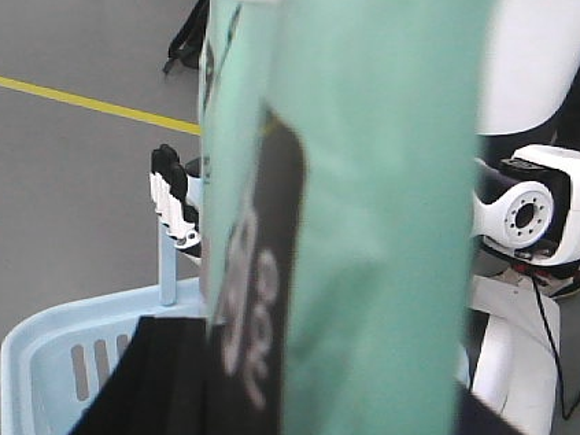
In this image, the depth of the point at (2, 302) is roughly 167.5 cm.
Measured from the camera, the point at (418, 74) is 6.0 cm away.
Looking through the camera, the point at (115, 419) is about 9.0 cm away.
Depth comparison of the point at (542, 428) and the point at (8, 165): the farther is the point at (8, 165).
